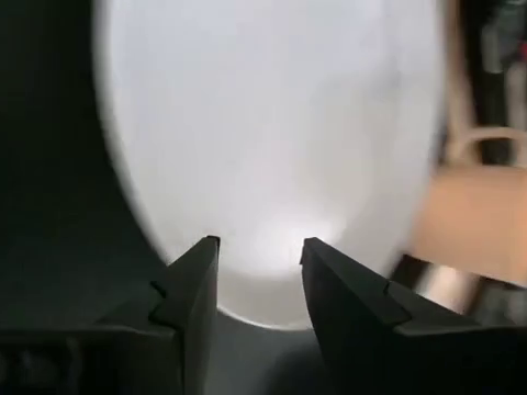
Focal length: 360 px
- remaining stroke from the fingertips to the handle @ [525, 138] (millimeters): 178
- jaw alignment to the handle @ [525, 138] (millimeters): right: 216 and up: 1
